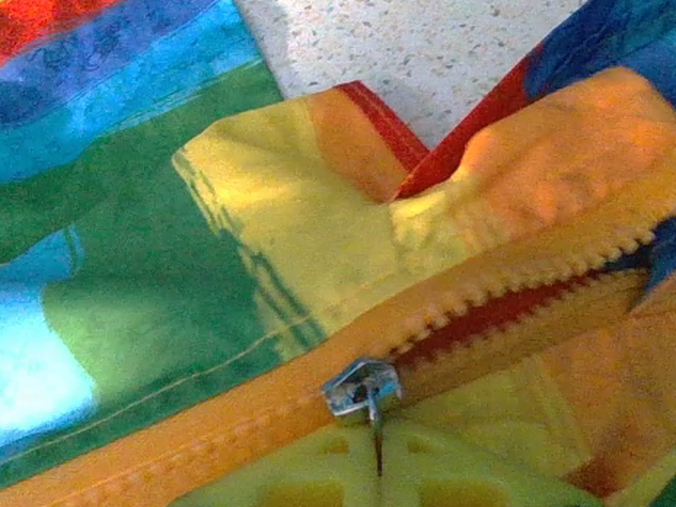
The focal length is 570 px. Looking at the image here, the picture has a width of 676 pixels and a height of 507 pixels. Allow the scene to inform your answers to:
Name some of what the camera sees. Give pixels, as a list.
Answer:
- zipper slider [360,389]

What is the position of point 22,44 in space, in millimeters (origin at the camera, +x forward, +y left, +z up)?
(347, 189, 125)

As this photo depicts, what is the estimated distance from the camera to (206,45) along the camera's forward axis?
0.988ft

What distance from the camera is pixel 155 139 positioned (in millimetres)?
286

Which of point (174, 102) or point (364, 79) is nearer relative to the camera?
point (364, 79)

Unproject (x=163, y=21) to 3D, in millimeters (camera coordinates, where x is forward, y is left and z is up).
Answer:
(321, 97, 131)

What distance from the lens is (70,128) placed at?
1.018ft

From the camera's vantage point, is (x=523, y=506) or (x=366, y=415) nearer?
(x=523, y=506)

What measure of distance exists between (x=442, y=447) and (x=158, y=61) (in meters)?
0.287

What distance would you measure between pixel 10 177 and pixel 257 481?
0.286 meters

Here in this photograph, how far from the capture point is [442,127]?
0.239 meters

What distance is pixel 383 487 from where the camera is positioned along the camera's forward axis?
0.068 metres

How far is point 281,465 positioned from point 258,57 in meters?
0.248

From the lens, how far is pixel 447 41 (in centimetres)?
25.4

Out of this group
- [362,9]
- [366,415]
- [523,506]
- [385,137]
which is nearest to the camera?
[523,506]

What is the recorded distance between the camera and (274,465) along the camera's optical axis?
75 millimetres

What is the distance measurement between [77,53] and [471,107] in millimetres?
235

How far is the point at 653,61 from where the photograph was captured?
0.646 feet
